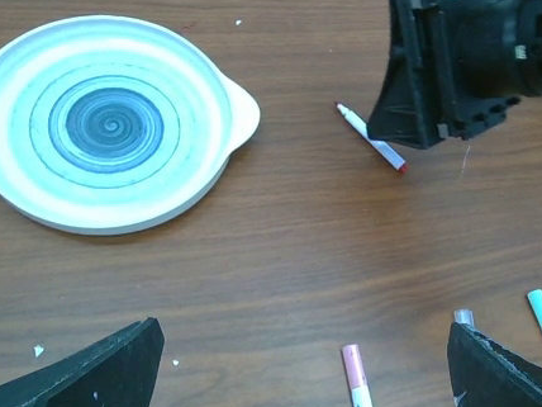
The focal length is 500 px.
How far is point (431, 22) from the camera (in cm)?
28.6
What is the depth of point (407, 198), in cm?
42.0
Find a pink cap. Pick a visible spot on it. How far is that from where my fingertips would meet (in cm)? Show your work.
Where the fingertips would meet: pixel (302, 335), depth ≈ 14.8 cm
Pink cap: pixel (353, 367), depth ≈ 35.2 cm
Forward = object depth − fingertip depth = 35.2 − 14.8 = 20.4 cm
Right of the fingertips ≈ 2.5 cm
Down from the fingertips ≈ 5.6 cm
Straight-line distance = √(forward² + right² + down²) = √(20.4² + 2.5² + 5.6²) = 21.3 cm
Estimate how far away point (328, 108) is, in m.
0.437
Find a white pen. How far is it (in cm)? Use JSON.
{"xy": [351, 117], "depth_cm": 43.0}
